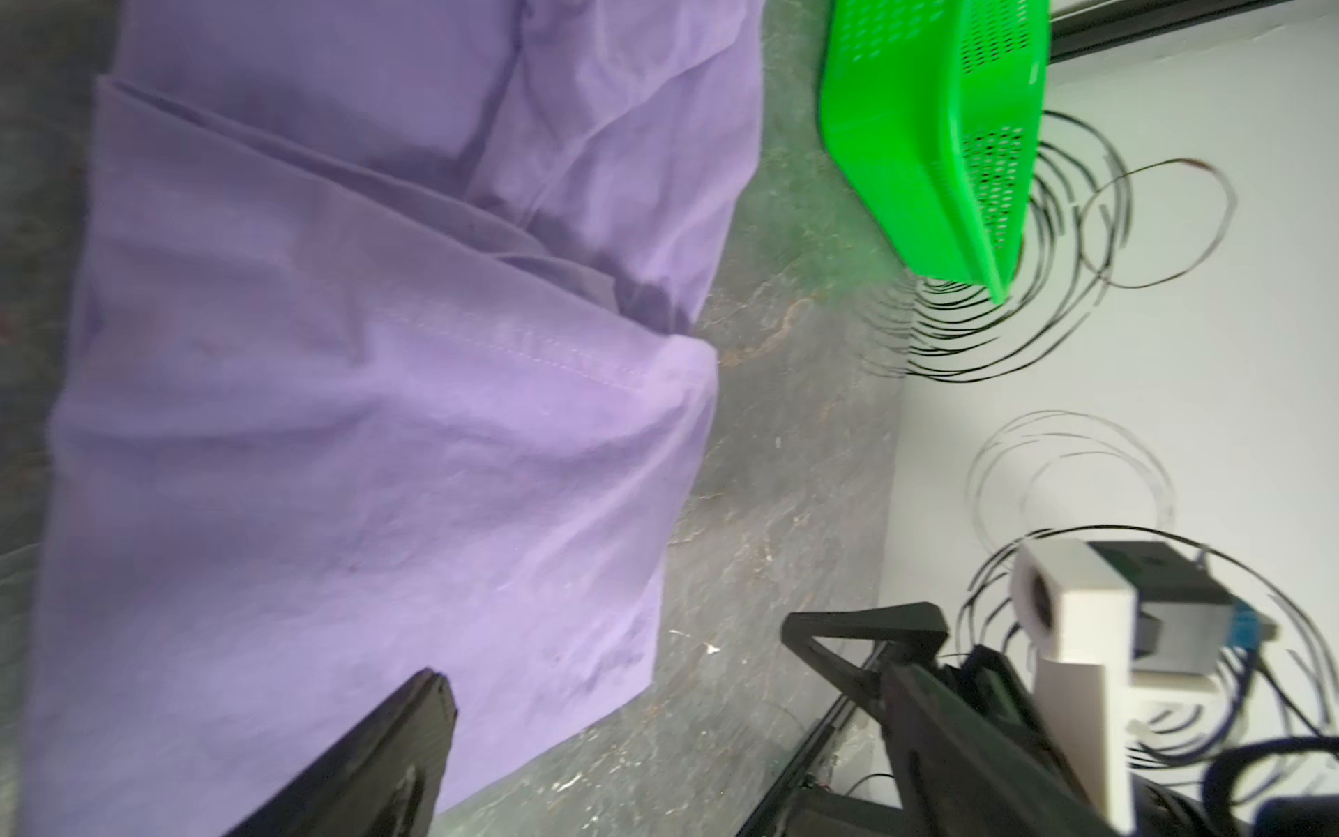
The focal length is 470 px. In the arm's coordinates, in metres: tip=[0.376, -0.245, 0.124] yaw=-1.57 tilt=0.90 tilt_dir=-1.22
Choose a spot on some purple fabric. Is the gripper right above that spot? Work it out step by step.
Purple fabric: at (383, 416)
Spot straight below the gripper: (480, 570)
Error right in the image ≈ -0.018 m
Error up in the image ≈ 0.045 m
Image right, in the arm's axes = (cos(yaw), sin(yaw)) = (cos(-1.57), sin(-1.57)) = (0.001, -1.000)
Image up, in the arm's axes = (-sin(yaw), cos(yaw)) = (1.000, 0.001)
Move = error right * image right + error up * image up = -0.018 * (0.001, -1.000) + 0.045 * (1.000, 0.001) = (0.045, 0.018) m
Goal = tip + move = (0.376, -0.245) + (0.045, 0.018) = (0.421, -0.227) m
Distance to move = sqrt(0.045^2 + 0.018^2) = 0.048 m
Lined up (within 0.02 m)? 0.048 >= 0.02, so no
